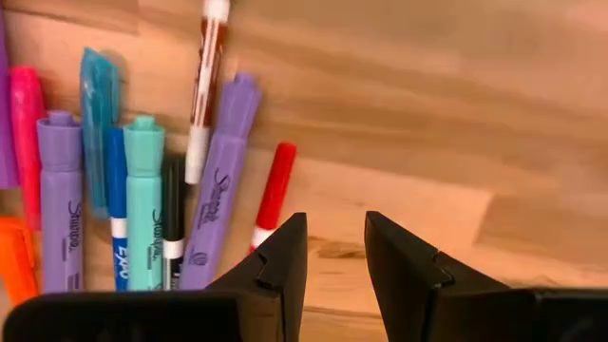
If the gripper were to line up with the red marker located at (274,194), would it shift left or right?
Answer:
Looks like left.
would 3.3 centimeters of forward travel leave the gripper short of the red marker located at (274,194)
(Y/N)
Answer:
Y
